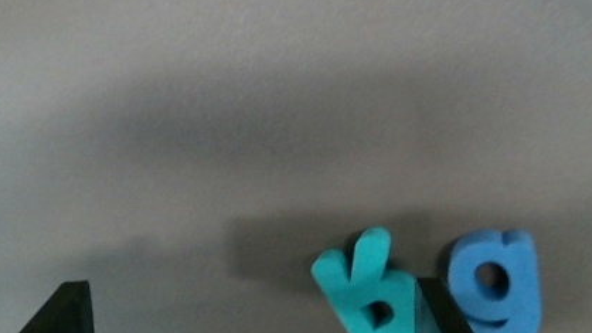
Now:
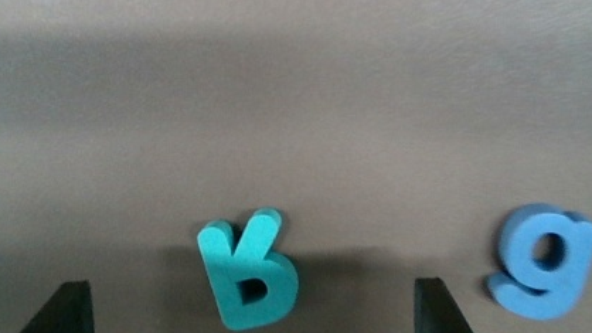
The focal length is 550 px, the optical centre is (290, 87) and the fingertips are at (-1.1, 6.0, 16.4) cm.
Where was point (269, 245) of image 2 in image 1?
[383, 264]
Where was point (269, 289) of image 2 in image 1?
[395, 310]
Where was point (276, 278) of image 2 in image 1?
[400, 297]
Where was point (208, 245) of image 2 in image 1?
[323, 275]
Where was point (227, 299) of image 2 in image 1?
[357, 326]
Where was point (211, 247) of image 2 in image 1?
[326, 276]
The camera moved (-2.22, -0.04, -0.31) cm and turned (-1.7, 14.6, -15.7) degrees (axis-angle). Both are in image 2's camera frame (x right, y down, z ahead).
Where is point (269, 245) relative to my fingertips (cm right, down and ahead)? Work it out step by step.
Same point in image 1: (383, 264)
Lens distortion: small
Corrected for the turn = (383, 264) rotated by (1.7, -14.6, 15.7) degrees = (195, 246)
Parallax in x = 195 − 269 = -74 px
Pixels from centre = 195 − 290 = -95 px
Depth = (focal length × move right − pixels from centre × move ahead) / parallax = (550 × (-2.22) − (-95) × (-0.31)) / (-74) = (-1221 − 29.45) / (-74) = -1250.45 / (-74) = 16.9 cm
Right of the camera = (x − centre x) × depth / focal length = (269 − 290) × 16.9 / 550 = -0.6 cm
Down from the camera = (y − centre y) × depth / focal length = (245 − 87) × 16.9 / 550 = 4.9 cm
From the fingertips = (right, down, depth) − fingertips = (-0.6, 4.9, 16.9) − (-1.1, 6.0, 16.4) = (0.5, -1.1, 0.5) cm
If I closed now, would that point be between the fingertips? maybe
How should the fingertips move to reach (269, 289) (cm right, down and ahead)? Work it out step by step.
Same point in image 1: (395, 310)
Lens distortion: small
Corrected for the turn = (395, 310) rotated by (1.7, -14.6, 15.7) degrees = (194, 292)
Parallax in x = 194 − 269 = -75 px
Pixels from centre = 194 − 290 = -96 px
Depth = (focal length × move right − pixels from centre × move ahead) / parallax = (550 × (-2.22) − (-96) × (-0.31)) / (-75) = (-1221 − 29.76) / (-75) = -1250.76 / (-75) = 16.7 cm
Right of the camera = (x − centre x) × depth / focal length = (269 − 290) × 16.7 / 550 = -0.6 cm
Down from the camera = (y − centre y) × depth / focal length = (289 − 87) × 16.7 / 550 = 6.1 cm
From the fingertips = (right, down, depth) − fingertips = (-0.6, 6.1, 16.7) − (-1.1, 6.0, 16.4) = (0.5, 0.1, 0.3) cm
If I closed now, would that point be between the fingertips? yes
